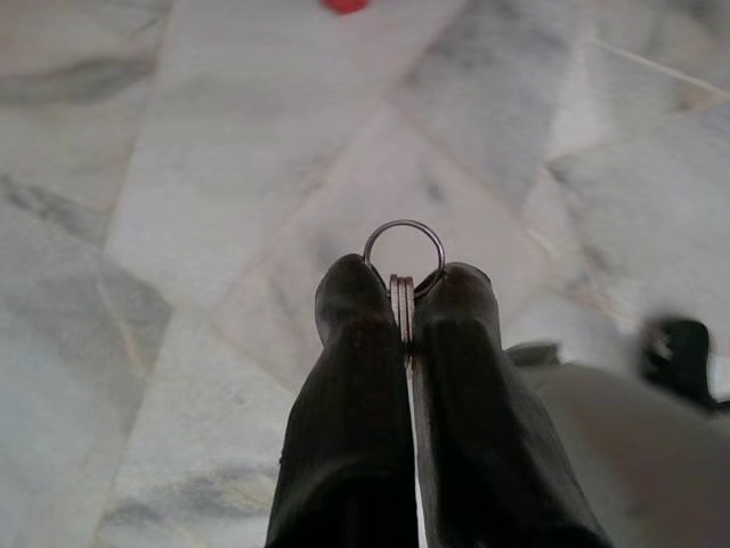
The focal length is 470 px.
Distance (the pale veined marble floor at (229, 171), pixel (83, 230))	224 mm
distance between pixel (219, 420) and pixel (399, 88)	511 mm
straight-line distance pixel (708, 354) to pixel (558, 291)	195 mm
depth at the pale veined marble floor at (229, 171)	631 mm
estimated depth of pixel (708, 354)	577 mm
